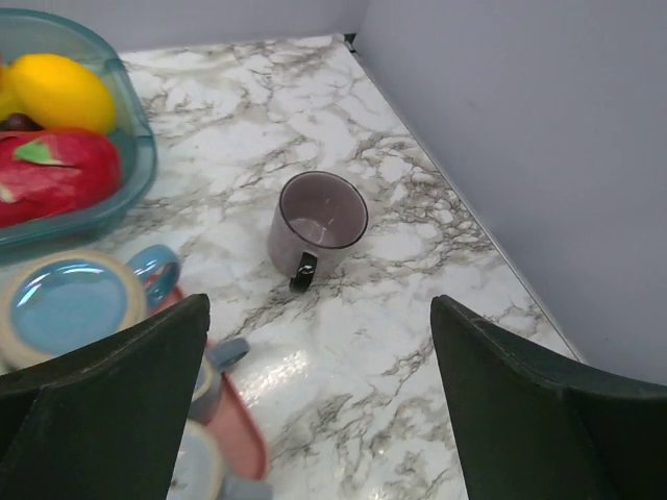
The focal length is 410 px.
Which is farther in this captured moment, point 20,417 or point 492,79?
point 492,79

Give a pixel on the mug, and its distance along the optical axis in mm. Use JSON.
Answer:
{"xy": [317, 224], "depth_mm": 462}

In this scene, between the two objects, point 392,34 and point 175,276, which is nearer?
point 175,276

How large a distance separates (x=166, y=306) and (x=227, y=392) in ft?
0.325

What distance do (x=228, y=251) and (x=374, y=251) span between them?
172mm

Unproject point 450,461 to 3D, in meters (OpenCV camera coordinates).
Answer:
(0.115, 0.207, 0.406)

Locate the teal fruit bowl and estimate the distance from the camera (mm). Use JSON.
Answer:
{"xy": [136, 167], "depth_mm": 356}

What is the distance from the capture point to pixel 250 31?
1.952ft

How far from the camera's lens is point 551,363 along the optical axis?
0.278ft

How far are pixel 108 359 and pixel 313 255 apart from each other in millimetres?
289

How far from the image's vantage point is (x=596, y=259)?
1.677ft

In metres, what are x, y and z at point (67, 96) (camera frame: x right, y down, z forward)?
(-0.234, -0.138, 0.352)

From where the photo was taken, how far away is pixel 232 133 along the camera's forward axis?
0.511m

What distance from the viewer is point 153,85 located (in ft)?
1.659

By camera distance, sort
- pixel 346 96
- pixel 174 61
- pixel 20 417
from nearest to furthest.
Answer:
1. pixel 20 417
2. pixel 174 61
3. pixel 346 96

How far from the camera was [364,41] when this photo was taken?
710 millimetres

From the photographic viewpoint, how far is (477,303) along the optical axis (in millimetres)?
510

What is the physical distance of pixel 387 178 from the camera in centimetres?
56.0

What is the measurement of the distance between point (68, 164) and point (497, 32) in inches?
20.04
